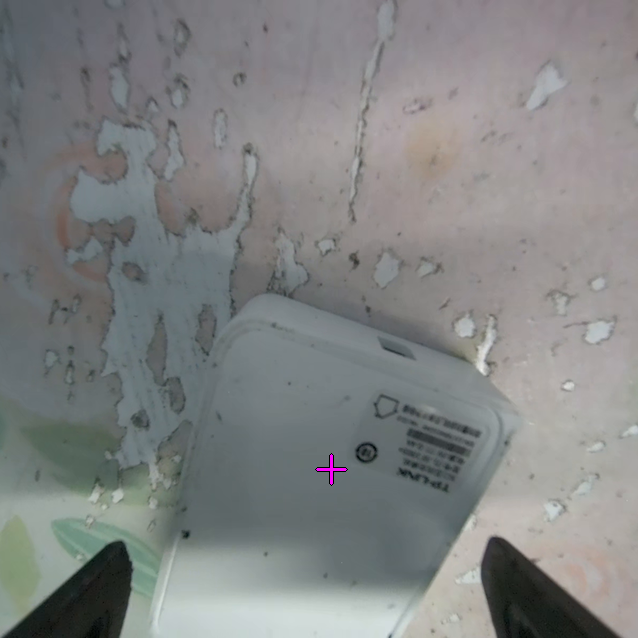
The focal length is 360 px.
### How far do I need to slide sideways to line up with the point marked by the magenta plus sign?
Right 0.8 cm

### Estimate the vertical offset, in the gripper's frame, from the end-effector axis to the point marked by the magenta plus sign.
Up 2.3 cm

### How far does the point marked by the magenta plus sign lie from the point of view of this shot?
8.8 cm

